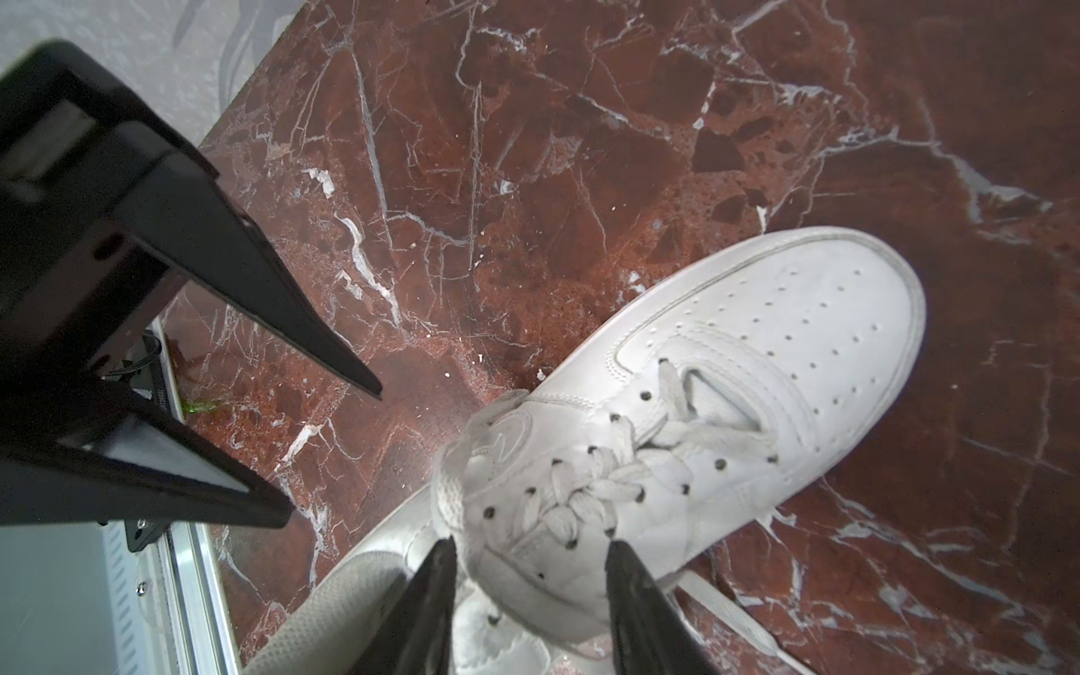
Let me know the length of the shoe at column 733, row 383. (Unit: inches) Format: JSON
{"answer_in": 6.6}
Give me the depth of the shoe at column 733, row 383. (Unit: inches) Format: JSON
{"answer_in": 4.8}
